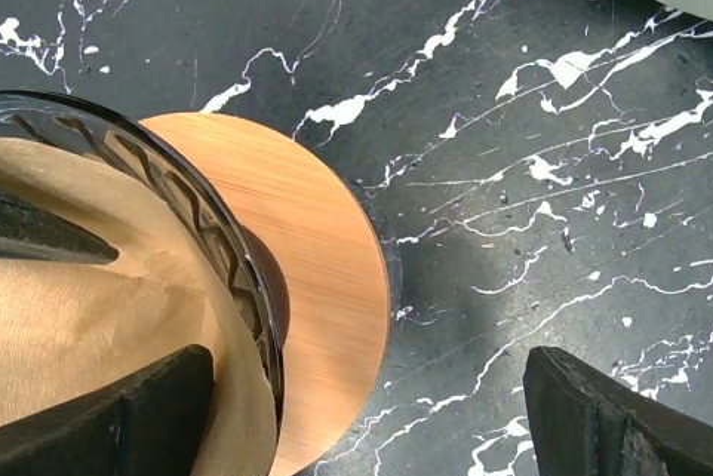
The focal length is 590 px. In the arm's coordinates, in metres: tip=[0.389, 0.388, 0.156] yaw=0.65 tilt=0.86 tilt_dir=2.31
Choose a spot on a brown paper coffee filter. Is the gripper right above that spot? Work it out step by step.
Brown paper coffee filter: at (28, 335)
Going straight down, the gripper lands at: (379, 343)
Error right in the image ≈ -0.080 m
Error up in the image ≈ 0.006 m
Image right, in the arm's axes = (cos(yaw), sin(yaw)) = (cos(0.65), sin(0.65)) = (0.796, 0.605)
Image up, in the arm's axes = (-sin(yaw), cos(yaw)) = (-0.605, 0.796)
Move = error right × image right + error up × image up = -0.080 × (0.796, 0.605) + 0.006 × (-0.605, 0.796) = (-0.067, -0.044) m
New position = tip + move = (0.389, 0.388) + (-0.067, -0.044) = (0.322, 0.344) m
Length of the move = √((-0.067)² + (-0.044)²) = 0.080 m
Lined up (within 0.02 m)? 0.080 ≥ 0.02, so no
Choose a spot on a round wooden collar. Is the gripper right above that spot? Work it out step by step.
Round wooden collar: at (282, 192)
Going straight down, the gripper lands at: (379, 343)
Error right in the image ≈ -0.029 m
Error up in the image ≈ 0.046 m
Image right, in the arm's axes = (cos(yaw), sin(yaw)) = (cos(0.65), sin(0.65)) = (0.796, 0.605)
Image up, in the arm's axes = (-sin(yaw), cos(yaw)) = (-0.605, 0.796)
Move = error right × image right + error up × image up = -0.029 × (0.796, 0.605) + 0.046 × (-0.605, 0.796) = (-0.051, 0.019) m
New position = tip + move = (0.389, 0.388) + (-0.051, 0.019) = (0.338, 0.407) m
Length of the move = √((-0.051)² + 0.019²) = 0.054 m
Lined up (within 0.02 m)? 0.054 ≥ 0.02, so no
